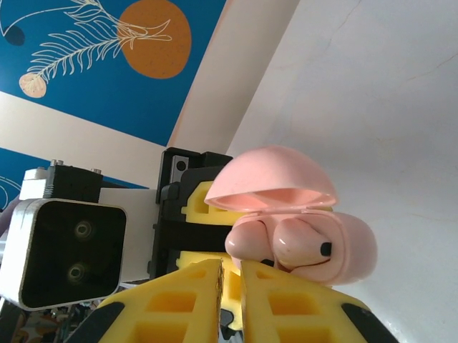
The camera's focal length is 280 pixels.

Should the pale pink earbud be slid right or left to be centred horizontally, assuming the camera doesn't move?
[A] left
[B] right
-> A
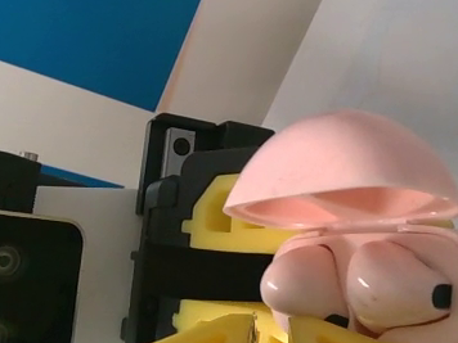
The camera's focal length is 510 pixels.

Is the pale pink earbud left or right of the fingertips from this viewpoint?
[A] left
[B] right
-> B
